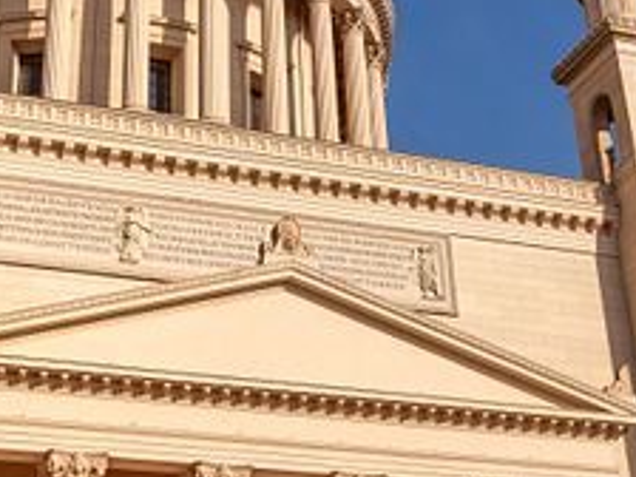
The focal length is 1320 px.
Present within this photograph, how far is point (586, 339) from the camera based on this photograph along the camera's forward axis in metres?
31.0

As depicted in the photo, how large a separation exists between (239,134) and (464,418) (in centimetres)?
931

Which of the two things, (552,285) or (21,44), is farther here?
(21,44)

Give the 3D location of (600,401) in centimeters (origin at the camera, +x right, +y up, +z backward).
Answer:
(513, -295, -2450)

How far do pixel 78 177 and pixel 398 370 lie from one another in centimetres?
836

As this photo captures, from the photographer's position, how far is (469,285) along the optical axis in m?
30.3

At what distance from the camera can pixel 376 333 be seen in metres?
24.5

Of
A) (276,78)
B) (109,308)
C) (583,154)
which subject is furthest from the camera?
(276,78)

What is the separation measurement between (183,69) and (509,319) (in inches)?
638

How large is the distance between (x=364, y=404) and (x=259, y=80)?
2194cm

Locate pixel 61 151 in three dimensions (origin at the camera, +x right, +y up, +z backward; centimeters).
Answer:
(-548, 184, -2788)

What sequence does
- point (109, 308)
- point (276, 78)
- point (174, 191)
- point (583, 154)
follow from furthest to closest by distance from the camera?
point (276, 78) > point (583, 154) > point (174, 191) > point (109, 308)

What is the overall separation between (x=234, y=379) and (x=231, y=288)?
2048 mm

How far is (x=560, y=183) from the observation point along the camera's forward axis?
32593mm

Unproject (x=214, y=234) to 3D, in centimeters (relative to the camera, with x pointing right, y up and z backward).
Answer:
(-225, 10, -2852)

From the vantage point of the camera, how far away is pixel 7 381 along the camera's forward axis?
2095 cm

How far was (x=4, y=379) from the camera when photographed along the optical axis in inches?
823

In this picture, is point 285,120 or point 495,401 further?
point 285,120

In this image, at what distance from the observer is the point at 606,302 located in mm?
31737

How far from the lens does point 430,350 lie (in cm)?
2440

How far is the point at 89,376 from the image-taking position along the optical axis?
21.4 meters

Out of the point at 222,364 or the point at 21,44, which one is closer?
the point at 222,364

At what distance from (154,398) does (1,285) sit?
18.7 feet
